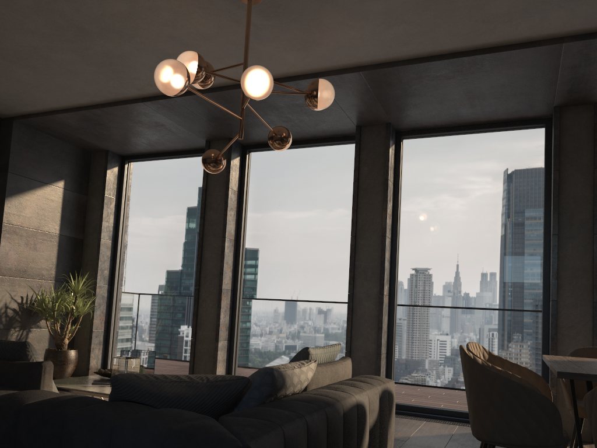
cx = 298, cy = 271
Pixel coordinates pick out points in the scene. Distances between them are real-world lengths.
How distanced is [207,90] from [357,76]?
147cm

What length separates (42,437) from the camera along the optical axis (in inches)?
67.9

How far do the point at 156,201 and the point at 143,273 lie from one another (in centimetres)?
98

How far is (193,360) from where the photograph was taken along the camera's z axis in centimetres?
606

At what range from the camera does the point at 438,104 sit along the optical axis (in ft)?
16.0

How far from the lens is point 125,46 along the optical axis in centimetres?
423

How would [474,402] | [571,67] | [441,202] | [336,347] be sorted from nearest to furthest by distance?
[474,402]
[336,347]
[571,67]
[441,202]

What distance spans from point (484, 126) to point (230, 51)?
8.83 feet

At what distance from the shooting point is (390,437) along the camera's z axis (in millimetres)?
3050

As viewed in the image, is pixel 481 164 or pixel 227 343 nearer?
pixel 481 164

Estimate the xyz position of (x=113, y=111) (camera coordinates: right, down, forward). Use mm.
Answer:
(-1973, -1711, 5506)

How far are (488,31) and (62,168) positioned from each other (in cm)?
529

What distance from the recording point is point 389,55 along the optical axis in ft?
13.5

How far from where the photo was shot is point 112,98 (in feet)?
17.4

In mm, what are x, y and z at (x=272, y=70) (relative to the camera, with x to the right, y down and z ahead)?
(-226, -1751, 4489)

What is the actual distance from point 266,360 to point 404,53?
3579 millimetres

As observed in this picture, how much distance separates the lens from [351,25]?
12.3 feet

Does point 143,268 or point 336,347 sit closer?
point 336,347

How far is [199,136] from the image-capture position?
20.2 ft

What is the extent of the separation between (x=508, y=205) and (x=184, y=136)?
12.3 ft

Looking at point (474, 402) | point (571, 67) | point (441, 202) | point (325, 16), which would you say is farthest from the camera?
point (441, 202)

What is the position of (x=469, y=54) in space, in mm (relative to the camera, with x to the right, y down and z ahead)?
(1319, -1675, 3981)

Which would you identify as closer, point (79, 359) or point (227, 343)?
point (227, 343)
